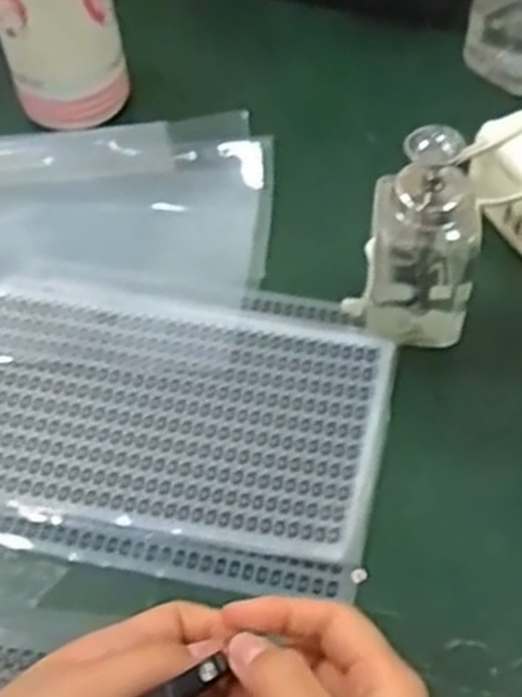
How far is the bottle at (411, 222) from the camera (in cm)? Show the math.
Opposite edges: (455, 129), (394, 342)
True span ≈ 11.5 cm
Span in the image = sqrt((455 - 394)^2 + (342 - 129)^2) = 222 px
Focal length ≈ 930 px
Distance = focal length * true span / span in the image = 930 * 11.5 / 222 = 48.2 cm
